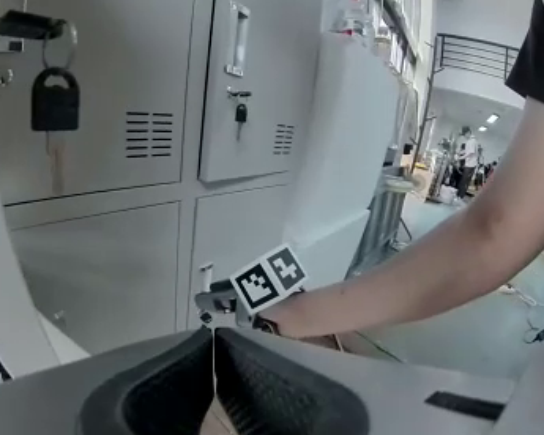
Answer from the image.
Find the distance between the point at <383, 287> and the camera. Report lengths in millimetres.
293
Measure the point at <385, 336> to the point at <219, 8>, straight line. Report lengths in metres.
1.306
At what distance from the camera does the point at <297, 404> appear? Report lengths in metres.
0.066
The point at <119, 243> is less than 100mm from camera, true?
no
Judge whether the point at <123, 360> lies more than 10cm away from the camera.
no
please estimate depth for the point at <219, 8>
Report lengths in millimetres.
272
